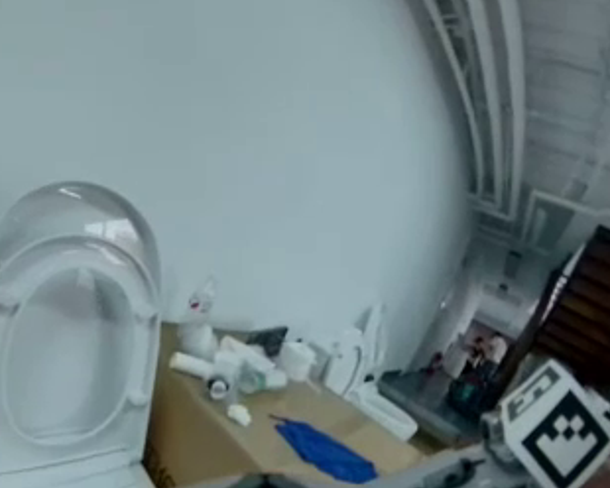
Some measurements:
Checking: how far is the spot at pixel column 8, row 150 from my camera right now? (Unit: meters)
0.477

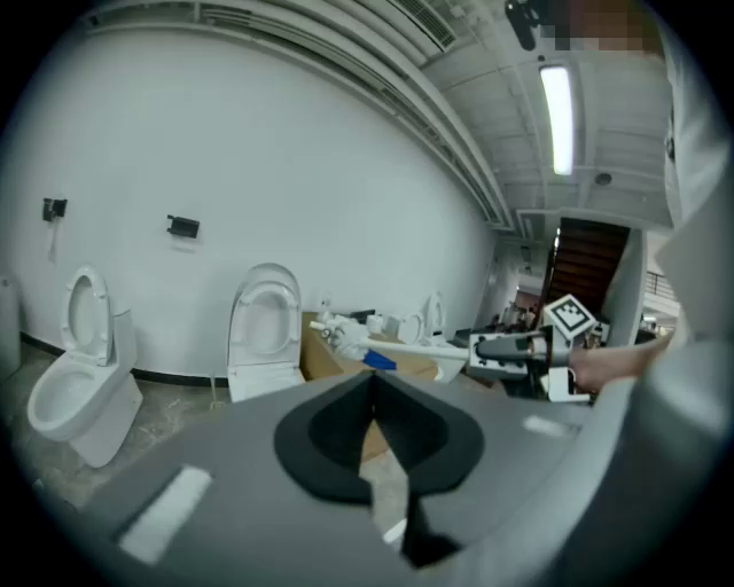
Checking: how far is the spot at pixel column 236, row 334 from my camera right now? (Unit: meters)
0.687

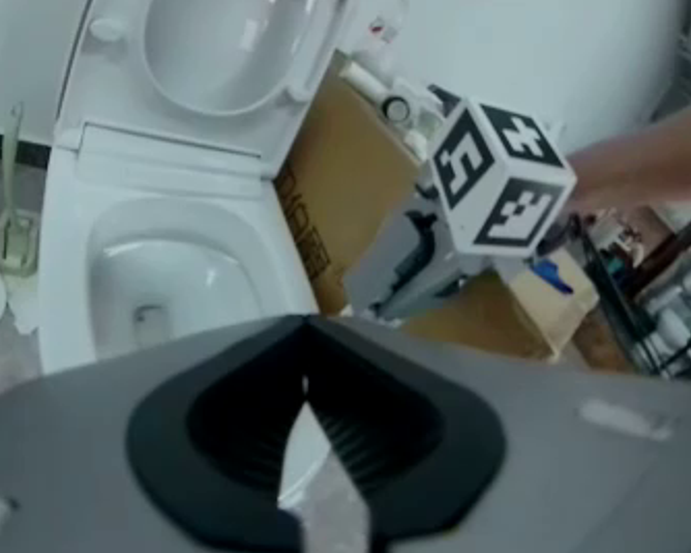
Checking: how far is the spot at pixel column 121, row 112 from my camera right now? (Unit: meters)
0.317

